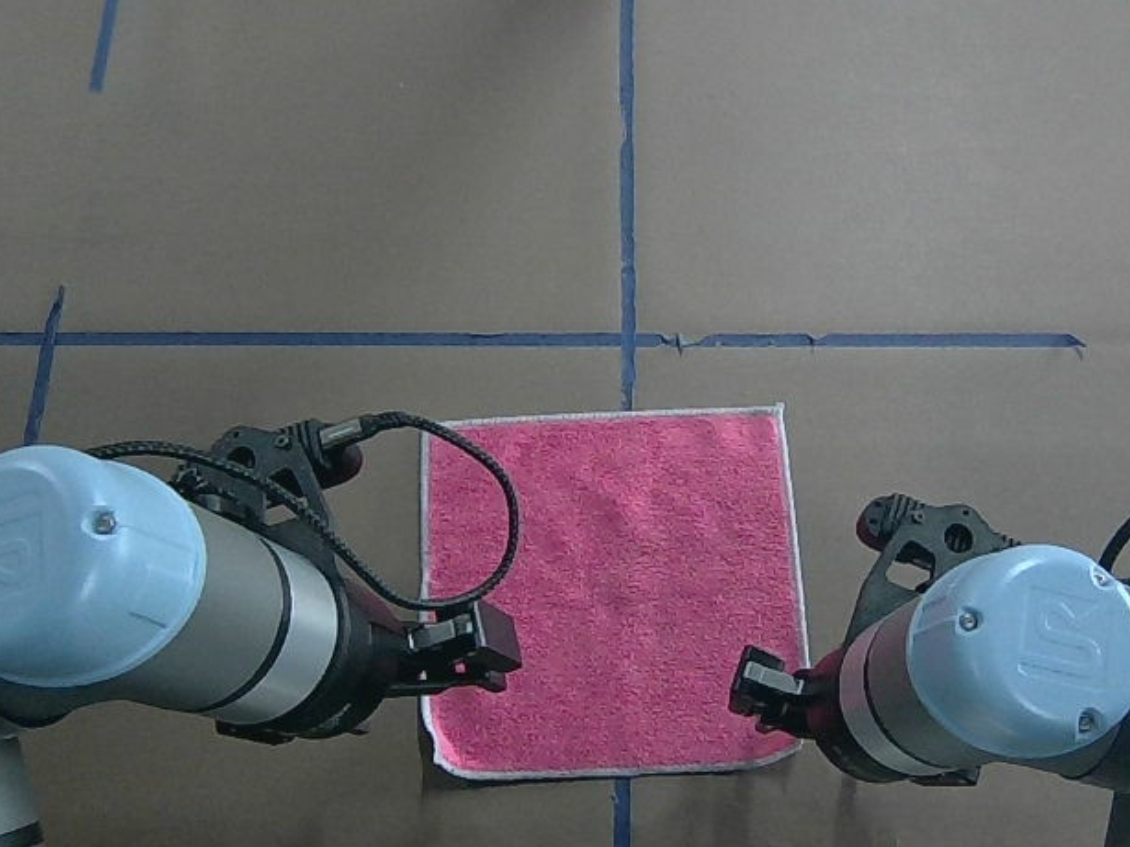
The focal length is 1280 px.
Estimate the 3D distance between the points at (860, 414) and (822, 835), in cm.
28.3
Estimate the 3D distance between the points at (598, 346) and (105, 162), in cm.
39.2
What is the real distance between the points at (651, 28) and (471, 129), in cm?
16.2
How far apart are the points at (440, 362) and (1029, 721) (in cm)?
55.1
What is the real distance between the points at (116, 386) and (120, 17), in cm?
31.3
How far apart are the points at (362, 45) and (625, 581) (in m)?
0.47
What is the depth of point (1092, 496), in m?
0.86
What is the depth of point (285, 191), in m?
0.94
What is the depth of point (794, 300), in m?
0.91
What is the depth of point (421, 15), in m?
0.99
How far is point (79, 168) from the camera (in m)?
0.94
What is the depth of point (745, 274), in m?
0.92
